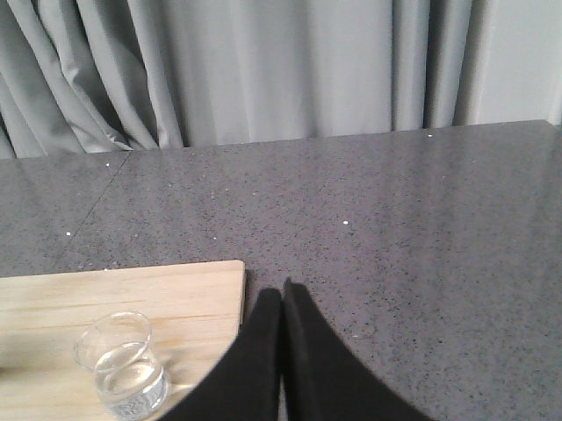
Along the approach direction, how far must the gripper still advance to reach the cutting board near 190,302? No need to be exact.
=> 235 mm
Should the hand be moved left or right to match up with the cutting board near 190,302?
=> left
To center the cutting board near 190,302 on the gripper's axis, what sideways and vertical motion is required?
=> 83 mm to the left; 151 mm down
